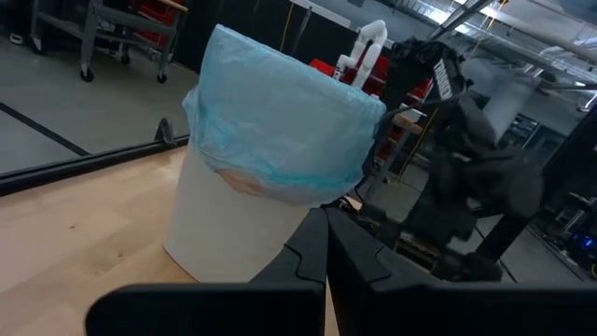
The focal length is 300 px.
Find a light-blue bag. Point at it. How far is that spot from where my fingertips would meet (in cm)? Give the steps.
Where the fingertips would meet: pixel (328, 223), depth ≈ 11.0 cm
Light-blue bag: pixel (283, 124), depth ≈ 27.5 cm
Forward = object depth − fingertip depth = 27.5 − 11.0 = 16.5 cm
Right of the fingertips ≈ -2.6 cm
Down from the fingertips ≈ -6.1 cm
Total distance = √(forward² + right² + down²) = √(16.5² + (-2.6)² + (-6.1)²) = 17.8 cm
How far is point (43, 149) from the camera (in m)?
1.764
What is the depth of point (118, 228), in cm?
39.9
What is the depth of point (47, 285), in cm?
29.5
